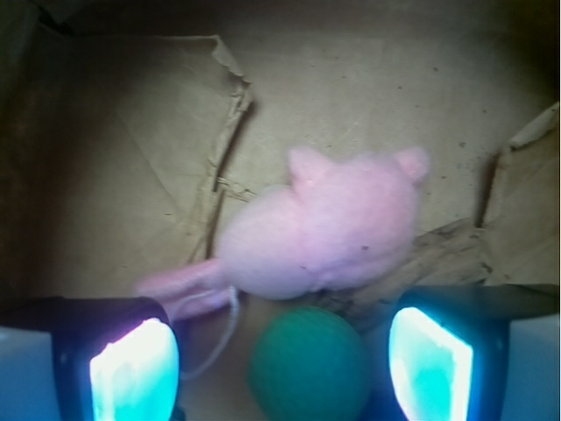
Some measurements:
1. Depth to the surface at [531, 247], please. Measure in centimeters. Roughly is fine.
10 centimetres
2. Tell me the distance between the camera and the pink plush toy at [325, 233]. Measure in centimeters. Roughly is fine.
8 centimetres
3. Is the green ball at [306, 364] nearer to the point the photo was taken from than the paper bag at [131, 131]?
Yes
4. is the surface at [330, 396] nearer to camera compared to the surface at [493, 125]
Yes
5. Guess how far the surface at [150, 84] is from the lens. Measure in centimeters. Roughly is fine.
12 centimetres
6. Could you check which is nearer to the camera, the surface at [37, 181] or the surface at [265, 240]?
The surface at [265, 240]
